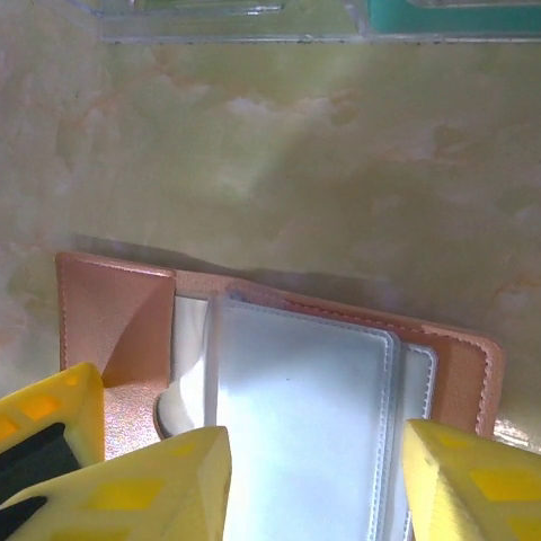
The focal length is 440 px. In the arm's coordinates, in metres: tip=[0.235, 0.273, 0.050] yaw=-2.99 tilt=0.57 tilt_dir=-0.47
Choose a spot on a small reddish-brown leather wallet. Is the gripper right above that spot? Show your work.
Small reddish-brown leather wallet: pixel (458, 360)
Spot straight below the gripper: (370, 389)
Gap right in the picture ≈ 0.023 m
Gap up in the picture ≈ 0.010 m
Picture right, in the arm's axes = (cos(yaw), sin(yaw)) = (cos(-2.99), sin(-2.99)) = (-0.989, -0.151)
Picture up, in the arm's axes = (-sin(yaw), cos(yaw)) = (0.151, -0.989)
Move = gap right × picture right + gap up × picture up = 0.023 × (-0.989, -0.151) + 0.010 × (0.151, -0.989) = (-0.021, -0.013) m
New position = tip + move = (0.235, 0.273) + (-0.021, -0.013) = (0.214, 0.260) m
Length of the move = √((-0.021)² + (-0.013)²) = 0.025 m
Lined up (within 0.02 m)? 0.025 ≥ 0.02, so no
